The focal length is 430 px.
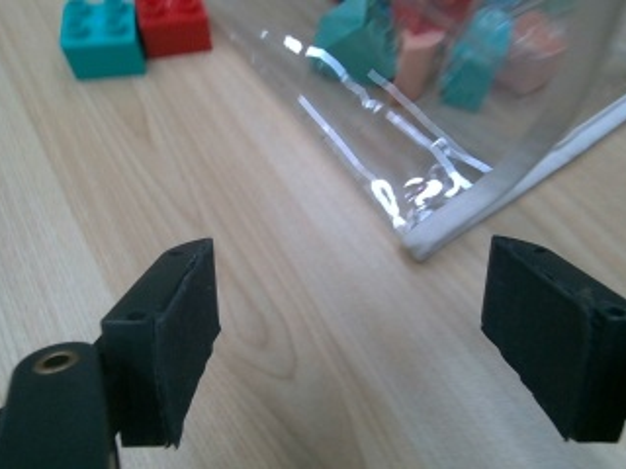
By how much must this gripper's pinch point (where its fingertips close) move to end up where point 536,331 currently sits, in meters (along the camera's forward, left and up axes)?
(-0.032, -0.034, -0.010)

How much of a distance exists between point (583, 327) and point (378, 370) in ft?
0.262

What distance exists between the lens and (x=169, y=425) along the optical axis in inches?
2.70

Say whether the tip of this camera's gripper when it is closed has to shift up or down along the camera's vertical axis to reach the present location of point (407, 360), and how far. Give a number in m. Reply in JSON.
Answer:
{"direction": "down", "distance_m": 0.034}

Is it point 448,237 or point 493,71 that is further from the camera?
point 493,71

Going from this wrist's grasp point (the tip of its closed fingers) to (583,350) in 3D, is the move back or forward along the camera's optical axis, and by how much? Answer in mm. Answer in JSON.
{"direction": "back", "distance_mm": 44}

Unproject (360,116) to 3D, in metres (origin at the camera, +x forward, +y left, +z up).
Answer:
(0.199, -0.022, 0.055)

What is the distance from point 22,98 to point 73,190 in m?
0.061

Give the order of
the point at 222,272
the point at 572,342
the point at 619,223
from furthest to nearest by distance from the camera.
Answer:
the point at 619,223, the point at 222,272, the point at 572,342

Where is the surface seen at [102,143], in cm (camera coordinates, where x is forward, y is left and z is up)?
(18.0, 8.9, 3.9)

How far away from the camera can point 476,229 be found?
6.72 inches

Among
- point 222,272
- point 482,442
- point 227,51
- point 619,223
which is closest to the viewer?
point 482,442

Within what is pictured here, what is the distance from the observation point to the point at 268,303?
0.487 ft

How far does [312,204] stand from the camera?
0.563 feet

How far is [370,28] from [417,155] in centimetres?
6.0

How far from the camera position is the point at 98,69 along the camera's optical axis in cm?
19.5

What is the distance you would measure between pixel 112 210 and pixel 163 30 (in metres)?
0.094

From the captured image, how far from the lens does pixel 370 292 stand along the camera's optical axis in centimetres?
15.3

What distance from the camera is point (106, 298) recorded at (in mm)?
146

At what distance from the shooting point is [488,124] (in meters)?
0.202

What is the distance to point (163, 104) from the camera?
0.194 meters

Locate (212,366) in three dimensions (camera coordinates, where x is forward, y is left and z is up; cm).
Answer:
(13.6, 3.2, -4.2)

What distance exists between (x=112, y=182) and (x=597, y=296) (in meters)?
0.165

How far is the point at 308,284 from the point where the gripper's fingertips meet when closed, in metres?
0.043

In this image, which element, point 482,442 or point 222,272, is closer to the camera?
point 482,442

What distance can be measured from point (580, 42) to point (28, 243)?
183 mm

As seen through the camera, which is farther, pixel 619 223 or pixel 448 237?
pixel 619 223
